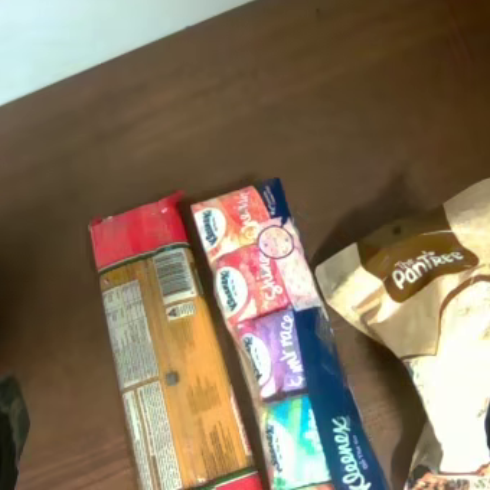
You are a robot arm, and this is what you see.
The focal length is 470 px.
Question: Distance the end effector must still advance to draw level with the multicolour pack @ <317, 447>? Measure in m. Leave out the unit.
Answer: 0.129

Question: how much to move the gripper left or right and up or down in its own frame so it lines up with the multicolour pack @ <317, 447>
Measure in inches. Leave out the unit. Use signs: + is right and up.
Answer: 1.4, -6.5

